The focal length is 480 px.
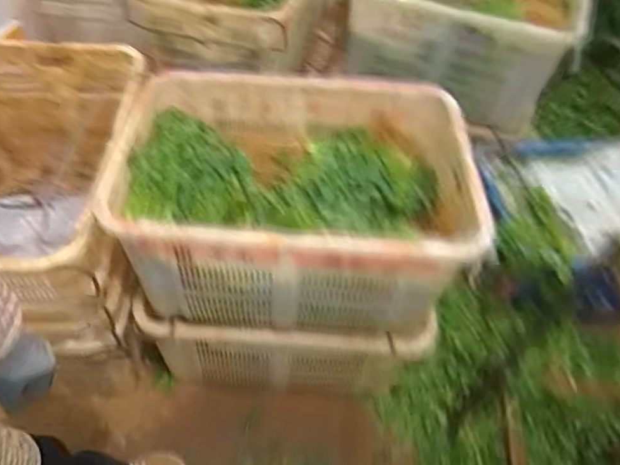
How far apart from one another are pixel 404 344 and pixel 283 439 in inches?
18.95

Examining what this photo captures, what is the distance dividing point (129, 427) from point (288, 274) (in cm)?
75.4

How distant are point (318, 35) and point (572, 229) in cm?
123.2

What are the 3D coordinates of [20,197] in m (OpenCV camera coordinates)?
(-0.762, -0.091, 1.199)

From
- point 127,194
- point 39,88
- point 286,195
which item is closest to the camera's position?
point 127,194

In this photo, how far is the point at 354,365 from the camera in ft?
3.844

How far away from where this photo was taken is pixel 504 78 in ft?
5.089

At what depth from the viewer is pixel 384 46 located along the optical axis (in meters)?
1.677

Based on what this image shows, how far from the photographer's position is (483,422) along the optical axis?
1264 millimetres

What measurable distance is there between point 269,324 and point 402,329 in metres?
0.289

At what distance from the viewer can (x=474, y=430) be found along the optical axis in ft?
4.136

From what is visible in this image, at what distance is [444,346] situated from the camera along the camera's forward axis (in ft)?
4.775

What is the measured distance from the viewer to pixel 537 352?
4.421 feet

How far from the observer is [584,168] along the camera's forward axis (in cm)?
164.5

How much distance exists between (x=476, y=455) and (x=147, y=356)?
0.942 m

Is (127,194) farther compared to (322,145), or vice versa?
(322,145)

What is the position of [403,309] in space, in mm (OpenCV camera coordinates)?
(196, 162, 1027)

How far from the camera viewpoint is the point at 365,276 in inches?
33.63

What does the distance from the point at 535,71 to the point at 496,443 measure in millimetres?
1085

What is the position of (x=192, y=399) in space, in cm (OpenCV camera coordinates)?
(-33.7, 47.7, 134.0)

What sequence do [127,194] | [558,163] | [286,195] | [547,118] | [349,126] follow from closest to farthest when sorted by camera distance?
[127,194] → [286,195] → [349,126] → [558,163] → [547,118]

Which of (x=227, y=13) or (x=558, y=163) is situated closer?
(x=227, y=13)

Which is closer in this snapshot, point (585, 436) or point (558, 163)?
point (585, 436)
